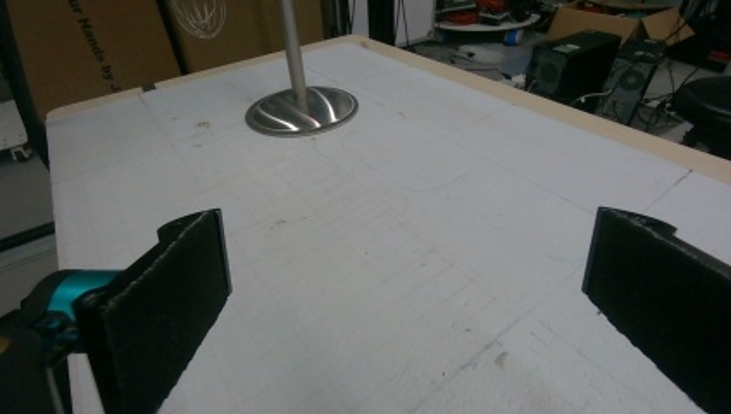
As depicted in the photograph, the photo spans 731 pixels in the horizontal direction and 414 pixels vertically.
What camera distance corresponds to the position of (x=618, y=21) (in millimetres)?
2137

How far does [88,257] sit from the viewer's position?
11.75 inches

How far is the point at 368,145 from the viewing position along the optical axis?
1.360 feet

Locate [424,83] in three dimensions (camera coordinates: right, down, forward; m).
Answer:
(0.087, -0.179, 0.546)

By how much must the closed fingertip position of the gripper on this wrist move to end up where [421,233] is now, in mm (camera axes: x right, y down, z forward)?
(36, 15, 188)

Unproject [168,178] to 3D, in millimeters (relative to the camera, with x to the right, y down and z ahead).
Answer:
(-202, -29, 384)

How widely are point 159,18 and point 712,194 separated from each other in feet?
7.71

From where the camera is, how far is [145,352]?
0.202ft

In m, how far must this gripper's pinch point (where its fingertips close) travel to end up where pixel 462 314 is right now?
0.15

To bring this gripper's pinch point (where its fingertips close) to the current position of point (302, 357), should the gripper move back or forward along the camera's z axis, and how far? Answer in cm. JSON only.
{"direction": "forward", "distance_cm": 11.0}

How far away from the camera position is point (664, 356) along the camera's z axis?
2.68 inches

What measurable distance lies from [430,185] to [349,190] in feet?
0.25

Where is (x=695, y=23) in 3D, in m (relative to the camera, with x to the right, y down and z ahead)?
(1.940, -1.074, 2.191)

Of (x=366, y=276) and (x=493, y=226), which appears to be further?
(x=493, y=226)

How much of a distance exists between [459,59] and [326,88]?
7.797 feet

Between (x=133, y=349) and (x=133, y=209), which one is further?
(x=133, y=209)

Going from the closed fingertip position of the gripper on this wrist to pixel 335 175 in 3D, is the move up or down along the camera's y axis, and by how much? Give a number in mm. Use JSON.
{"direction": "up", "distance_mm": 37}

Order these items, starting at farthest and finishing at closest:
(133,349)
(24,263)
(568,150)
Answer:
(24,263) → (568,150) → (133,349)

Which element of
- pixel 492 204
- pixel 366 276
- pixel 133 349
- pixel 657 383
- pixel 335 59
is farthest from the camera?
pixel 335 59

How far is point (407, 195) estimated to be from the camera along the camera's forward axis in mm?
341

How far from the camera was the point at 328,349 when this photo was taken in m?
0.23

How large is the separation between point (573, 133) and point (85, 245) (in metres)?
0.49

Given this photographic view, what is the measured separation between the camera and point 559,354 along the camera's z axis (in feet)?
0.71

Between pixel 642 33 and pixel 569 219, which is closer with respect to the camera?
pixel 569 219

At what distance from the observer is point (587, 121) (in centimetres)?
43.7

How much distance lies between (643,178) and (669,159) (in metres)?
0.06

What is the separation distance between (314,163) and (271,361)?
21.8cm
